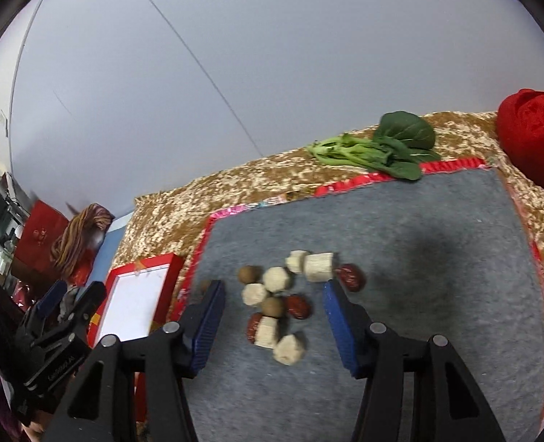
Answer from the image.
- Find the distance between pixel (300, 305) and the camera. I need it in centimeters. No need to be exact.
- 19 centimeters, roughly.
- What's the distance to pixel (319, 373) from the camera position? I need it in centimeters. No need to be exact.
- I'd say 15 centimeters.
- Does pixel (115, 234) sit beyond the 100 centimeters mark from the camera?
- no
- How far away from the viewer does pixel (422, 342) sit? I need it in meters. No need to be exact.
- Estimated at 0.06 meters.
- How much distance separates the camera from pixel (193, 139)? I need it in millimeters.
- 397 millimeters from the camera.
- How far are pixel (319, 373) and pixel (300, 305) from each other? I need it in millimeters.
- It comes to 65 millimeters.
